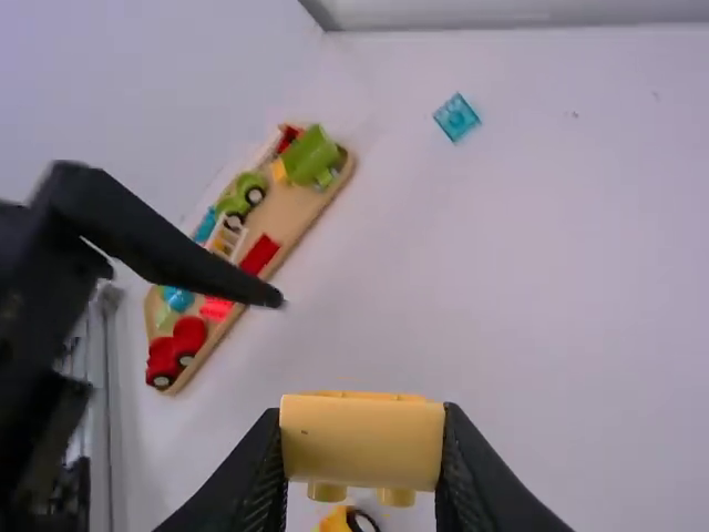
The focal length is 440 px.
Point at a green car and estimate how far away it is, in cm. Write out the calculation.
Position in the image: (247, 193)
Endpoints: (225, 220), (261, 175)
Span in the image = √((261 − 225)² + (220 − 175)²) = 58 px
Actual span ≈ 8.4 cm
Depth = focal length × actual span / span in the image = 440 × 8.4 / 58 = 63.7 cm
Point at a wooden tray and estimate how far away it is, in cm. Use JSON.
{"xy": [289, 211], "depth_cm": 55.7}
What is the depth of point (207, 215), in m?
0.686
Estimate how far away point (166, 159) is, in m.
0.766
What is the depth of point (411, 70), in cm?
54.1
